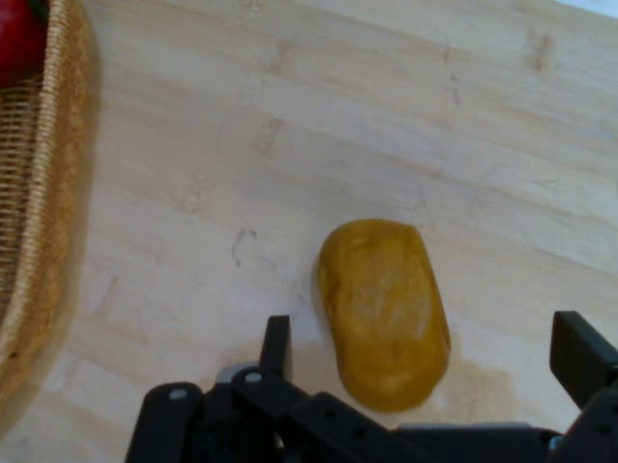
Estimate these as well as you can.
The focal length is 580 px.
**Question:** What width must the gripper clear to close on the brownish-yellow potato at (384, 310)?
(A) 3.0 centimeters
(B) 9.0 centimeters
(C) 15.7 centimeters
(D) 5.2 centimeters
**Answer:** (D) 5.2 centimeters

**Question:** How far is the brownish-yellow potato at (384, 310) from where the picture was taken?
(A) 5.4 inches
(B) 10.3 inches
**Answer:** (B) 10.3 inches

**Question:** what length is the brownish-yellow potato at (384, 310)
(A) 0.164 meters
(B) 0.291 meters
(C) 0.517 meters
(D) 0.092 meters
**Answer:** (D) 0.092 meters

